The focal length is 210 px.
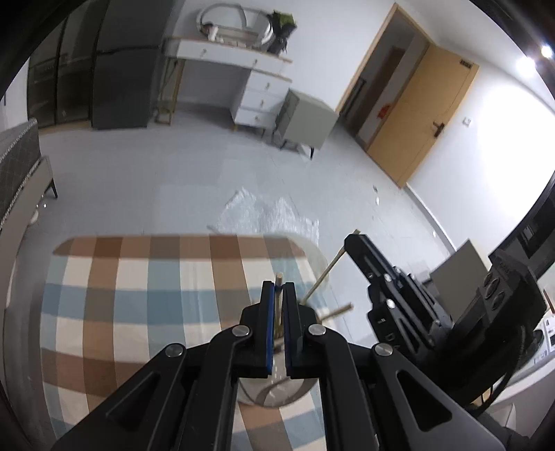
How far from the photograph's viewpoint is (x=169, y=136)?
4.100 ft

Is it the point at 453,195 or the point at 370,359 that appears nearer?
the point at 370,359

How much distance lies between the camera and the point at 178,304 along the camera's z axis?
32.2 centimetres

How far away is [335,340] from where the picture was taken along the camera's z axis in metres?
0.069

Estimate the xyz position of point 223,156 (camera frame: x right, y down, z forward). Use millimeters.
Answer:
(-349, -525, 1300)

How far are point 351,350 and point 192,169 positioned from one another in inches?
48.50

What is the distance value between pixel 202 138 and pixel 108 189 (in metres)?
0.800

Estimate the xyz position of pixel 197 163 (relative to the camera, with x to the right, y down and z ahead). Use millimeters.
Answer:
(-474, -438, 1164)

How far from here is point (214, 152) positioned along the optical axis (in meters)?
1.297

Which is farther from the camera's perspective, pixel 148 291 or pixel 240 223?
pixel 240 223

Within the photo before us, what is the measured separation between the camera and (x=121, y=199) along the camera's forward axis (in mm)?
799

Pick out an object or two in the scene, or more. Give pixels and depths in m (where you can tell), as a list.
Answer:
- clear glass jar (277, 391)
- pale wooden chopstick (278, 279)
- tabletop (139, 312): 0.283 m

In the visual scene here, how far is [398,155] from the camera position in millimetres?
2238

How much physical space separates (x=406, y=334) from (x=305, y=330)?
0.077 metres

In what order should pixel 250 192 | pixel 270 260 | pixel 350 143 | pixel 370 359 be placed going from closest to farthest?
pixel 370 359
pixel 270 260
pixel 250 192
pixel 350 143

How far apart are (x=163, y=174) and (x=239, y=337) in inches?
45.83

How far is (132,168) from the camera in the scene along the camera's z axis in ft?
3.095

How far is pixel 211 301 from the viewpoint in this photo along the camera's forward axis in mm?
349
